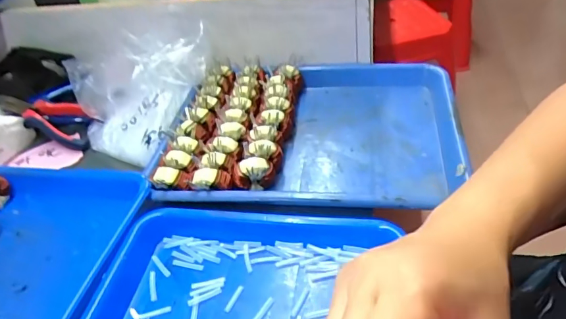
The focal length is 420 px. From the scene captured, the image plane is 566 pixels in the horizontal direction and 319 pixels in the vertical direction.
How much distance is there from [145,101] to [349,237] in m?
0.29

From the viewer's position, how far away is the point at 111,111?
525 mm

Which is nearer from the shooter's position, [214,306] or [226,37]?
[214,306]

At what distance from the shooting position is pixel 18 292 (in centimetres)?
38.0

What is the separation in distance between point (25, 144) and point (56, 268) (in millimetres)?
247

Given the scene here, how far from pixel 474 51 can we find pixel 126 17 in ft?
5.40

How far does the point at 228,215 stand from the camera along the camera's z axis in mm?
385

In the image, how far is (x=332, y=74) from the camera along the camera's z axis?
559mm

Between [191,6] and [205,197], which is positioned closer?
[205,197]

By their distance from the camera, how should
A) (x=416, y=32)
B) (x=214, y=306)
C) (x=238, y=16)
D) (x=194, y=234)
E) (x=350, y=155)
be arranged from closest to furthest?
1. (x=214, y=306)
2. (x=194, y=234)
3. (x=350, y=155)
4. (x=238, y=16)
5. (x=416, y=32)

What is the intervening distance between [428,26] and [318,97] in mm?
794

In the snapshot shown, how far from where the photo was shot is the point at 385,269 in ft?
0.64

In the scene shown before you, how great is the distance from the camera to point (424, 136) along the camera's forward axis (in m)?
0.48

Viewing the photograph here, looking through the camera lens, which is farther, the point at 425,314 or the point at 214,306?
the point at 214,306

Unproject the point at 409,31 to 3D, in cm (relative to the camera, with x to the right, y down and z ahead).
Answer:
(34.5, -34.9, 115.4)

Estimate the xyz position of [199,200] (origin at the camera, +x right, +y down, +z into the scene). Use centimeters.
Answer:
(-8.1, 4.0, 40.8)

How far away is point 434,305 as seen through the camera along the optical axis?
6.99 inches

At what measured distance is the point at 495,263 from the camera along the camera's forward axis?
21.4cm

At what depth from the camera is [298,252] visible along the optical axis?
1.222 feet

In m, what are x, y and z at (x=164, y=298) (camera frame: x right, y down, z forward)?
(-0.100, 0.117, 0.356)

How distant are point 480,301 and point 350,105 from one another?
373mm

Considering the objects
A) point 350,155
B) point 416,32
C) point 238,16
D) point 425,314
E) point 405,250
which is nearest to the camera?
point 425,314

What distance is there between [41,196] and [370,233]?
0.35 m
